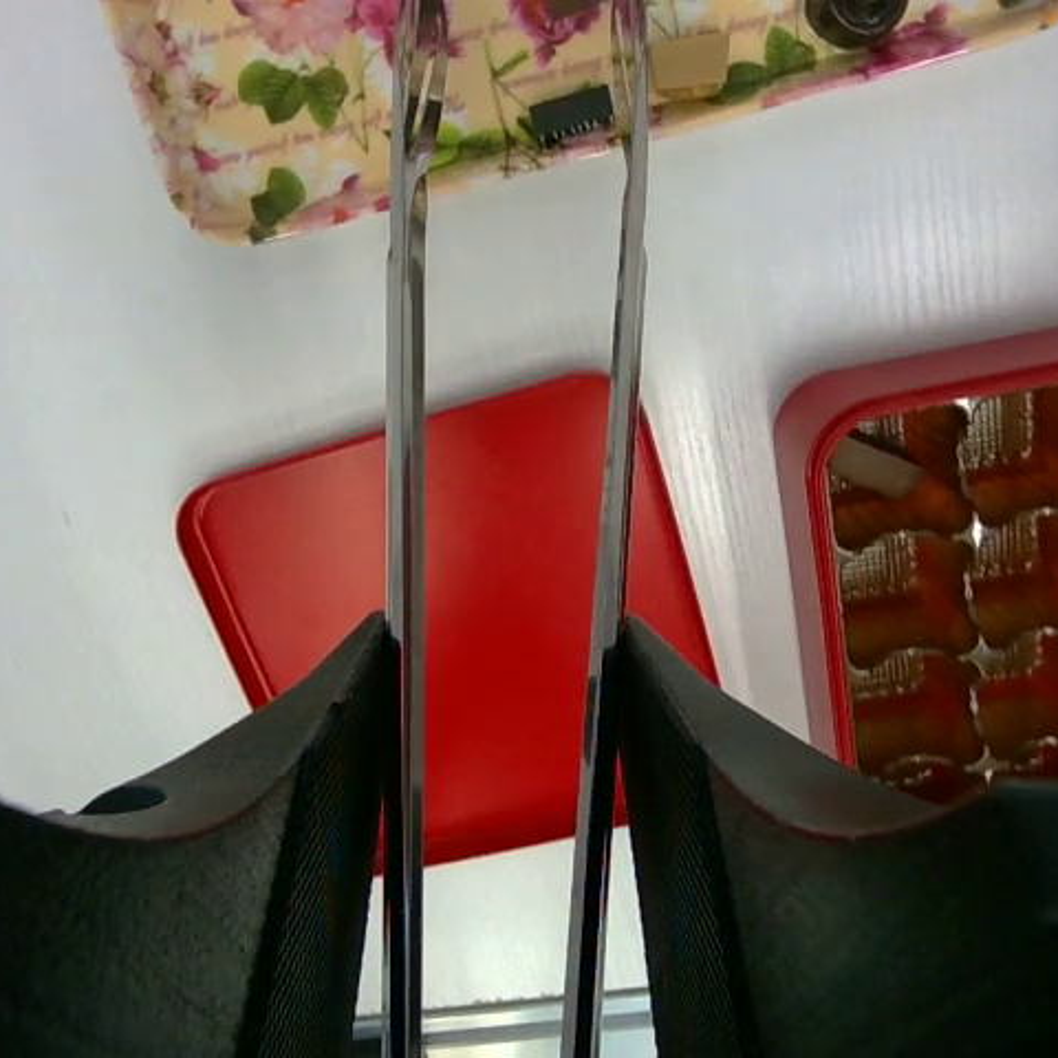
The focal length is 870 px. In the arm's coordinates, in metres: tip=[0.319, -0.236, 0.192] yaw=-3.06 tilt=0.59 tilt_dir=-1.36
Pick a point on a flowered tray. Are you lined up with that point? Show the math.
Flowered tray: pixel (263, 98)
Going straight down, the gripper lands at: (549, 447)
Error right in the picture ≈ -0.097 m
Error up in the picture ≈ 0.117 m
Picture right, in the arm's axes = (cos(yaw), sin(yaw)) = (cos(-3.06), sin(-3.06)) = (-0.997, -0.082)
Picture up, in the arm's axes = (-sin(yaw), cos(yaw)) = (0.082, -0.997)
Move = error right · picture right + error up · picture up = -0.097 · (-0.997, -0.082) + 0.117 · (0.082, -0.997) = (0.106, -0.109) m
New position = tip + move = (0.319, -0.236) + (0.106, -0.109) = (0.425, -0.345) m
Distance to move = √(0.106² + (-0.109)²) = 0.152 m
Lined up (within 0.02 m)? 0.152 ≥ 0.02, so no
